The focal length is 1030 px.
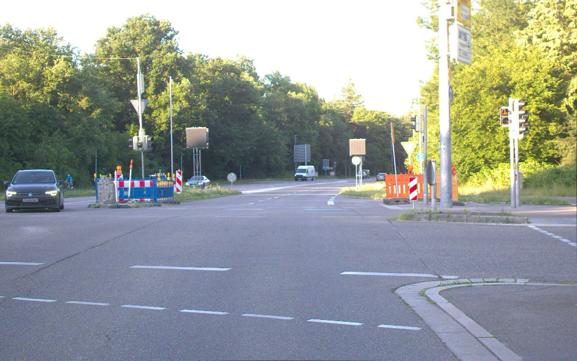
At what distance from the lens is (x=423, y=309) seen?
1043cm

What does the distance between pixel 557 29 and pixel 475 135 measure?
8.83 meters

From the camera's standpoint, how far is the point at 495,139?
59613 millimetres

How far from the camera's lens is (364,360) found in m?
7.88

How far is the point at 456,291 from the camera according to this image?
1170cm

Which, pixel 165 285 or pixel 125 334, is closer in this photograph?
pixel 125 334

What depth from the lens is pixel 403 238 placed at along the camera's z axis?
18.3 metres

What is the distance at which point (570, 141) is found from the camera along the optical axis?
2200 inches

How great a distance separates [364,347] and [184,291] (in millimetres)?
3873

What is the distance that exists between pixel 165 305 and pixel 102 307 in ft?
2.10

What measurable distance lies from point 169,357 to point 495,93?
5446 cm

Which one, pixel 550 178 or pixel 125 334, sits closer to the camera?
pixel 125 334

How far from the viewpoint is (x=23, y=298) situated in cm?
1126

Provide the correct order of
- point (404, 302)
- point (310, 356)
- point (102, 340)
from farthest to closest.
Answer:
point (404, 302) > point (102, 340) > point (310, 356)

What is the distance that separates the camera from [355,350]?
8.21m

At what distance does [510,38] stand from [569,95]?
17.0 meters

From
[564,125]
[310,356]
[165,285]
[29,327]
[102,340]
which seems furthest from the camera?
[564,125]

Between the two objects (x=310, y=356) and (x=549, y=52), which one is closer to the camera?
(x=310, y=356)

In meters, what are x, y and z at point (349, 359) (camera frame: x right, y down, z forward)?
(0.48, 1.39, 7.89)

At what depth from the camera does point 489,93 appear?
204 feet

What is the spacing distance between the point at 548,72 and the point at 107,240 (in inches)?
1852

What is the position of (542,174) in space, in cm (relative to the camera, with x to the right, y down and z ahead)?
(1306, -11, 5245)

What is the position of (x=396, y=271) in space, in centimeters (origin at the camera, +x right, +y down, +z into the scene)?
(145, 124, 1356)
